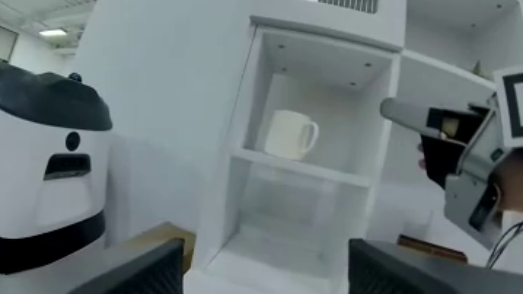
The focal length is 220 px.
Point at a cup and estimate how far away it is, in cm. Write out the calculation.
Position in the image: (295, 134)
Edges: (270, 129), (314, 143)
Span in pixels = √((314 − 270)² + (143 − 129)²) = 46 px
Real span ≈ 9.2 cm
Depth = focal length × real span ÷ span in pixels = 220 × 9.2 ÷ 46 = 44.0 cm
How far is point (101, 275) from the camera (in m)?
0.047
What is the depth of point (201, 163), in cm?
74.9
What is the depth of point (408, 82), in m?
0.466
